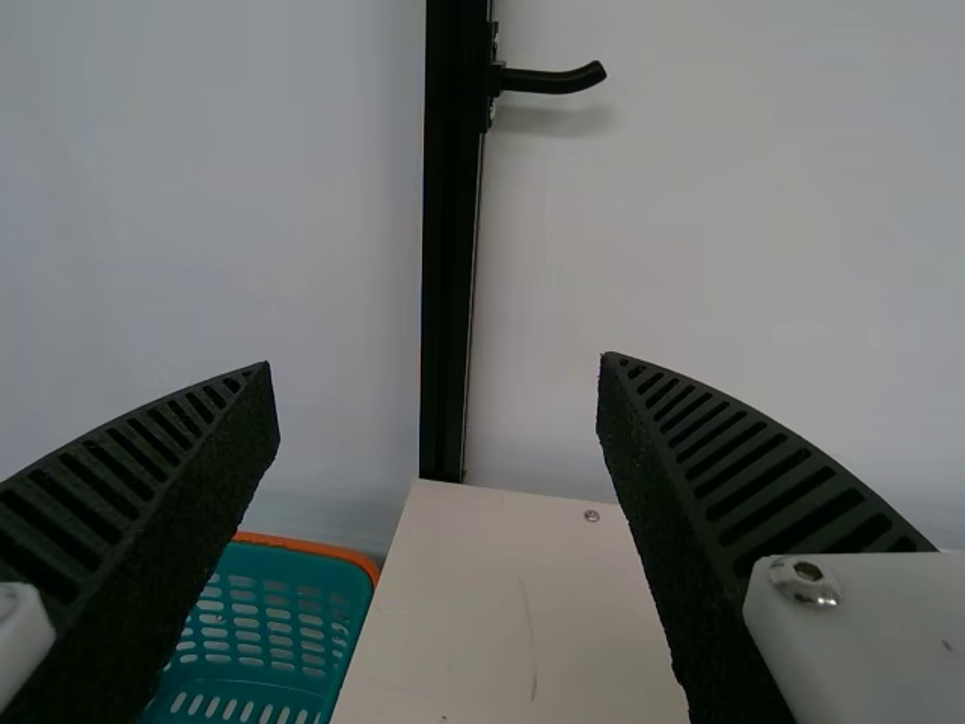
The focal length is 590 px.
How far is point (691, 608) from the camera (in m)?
0.081
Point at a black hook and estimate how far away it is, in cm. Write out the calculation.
Pixel: (552, 80)
Edge pixels: (494, 80), (607, 76)
Size in pixels = √((607 − 494)² + (80 − 76)²) = 113 px
True size ≈ 7.8 cm
Distance from the camera = focal length × true size / size in pixels = 590 × 7.8 / 113 = 40.7 cm
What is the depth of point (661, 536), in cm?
9.4
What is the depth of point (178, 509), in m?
0.088
